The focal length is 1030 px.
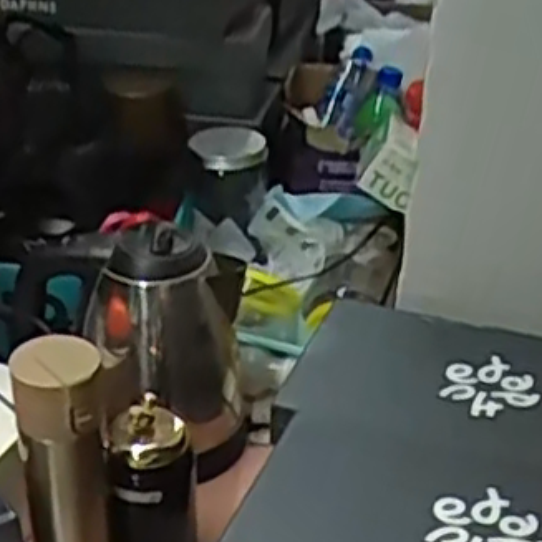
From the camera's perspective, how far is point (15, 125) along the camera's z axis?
1.146 m

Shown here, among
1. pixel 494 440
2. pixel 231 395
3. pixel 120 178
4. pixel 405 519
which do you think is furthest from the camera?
pixel 120 178

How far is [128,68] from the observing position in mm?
1154

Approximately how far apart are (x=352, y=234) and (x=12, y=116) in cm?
40.4

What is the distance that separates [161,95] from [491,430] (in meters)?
0.614

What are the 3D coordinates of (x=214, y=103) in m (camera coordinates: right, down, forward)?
(-0.066, -0.192, 1.212)

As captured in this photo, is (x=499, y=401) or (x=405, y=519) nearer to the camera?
(x=405, y=519)

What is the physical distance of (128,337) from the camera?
917 millimetres

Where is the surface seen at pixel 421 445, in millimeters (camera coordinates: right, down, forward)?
(107, 124, 727)

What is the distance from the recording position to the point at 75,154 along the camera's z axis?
3.440 feet

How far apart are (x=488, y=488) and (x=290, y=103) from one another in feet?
2.362

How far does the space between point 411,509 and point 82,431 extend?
22.9 cm

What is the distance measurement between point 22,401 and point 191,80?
0.602 m

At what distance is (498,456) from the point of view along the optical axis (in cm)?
70.1

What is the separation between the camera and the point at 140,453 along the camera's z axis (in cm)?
77.1

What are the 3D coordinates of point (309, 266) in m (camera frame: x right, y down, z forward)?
(0.040, -0.004, 1.094)

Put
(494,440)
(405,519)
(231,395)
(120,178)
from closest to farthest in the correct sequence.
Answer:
1. (405,519)
2. (494,440)
3. (231,395)
4. (120,178)

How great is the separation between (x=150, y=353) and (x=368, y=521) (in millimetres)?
330

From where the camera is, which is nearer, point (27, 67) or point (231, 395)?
point (231, 395)

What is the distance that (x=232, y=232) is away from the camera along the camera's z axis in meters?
1.173

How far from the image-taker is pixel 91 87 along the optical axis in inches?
44.61

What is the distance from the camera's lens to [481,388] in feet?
2.516

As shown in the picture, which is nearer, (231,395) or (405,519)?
(405,519)
